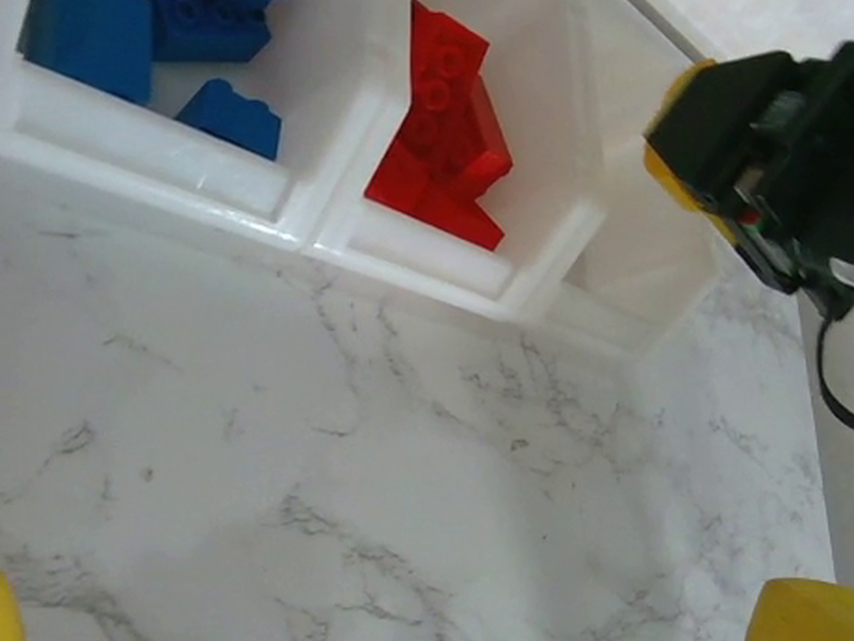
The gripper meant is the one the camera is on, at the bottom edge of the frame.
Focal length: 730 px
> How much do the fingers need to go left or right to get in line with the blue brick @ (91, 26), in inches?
left 4 in
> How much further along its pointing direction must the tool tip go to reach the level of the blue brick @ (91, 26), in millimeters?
191 mm
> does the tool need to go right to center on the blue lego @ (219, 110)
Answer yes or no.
no
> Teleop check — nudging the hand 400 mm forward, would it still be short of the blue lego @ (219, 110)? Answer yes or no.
no
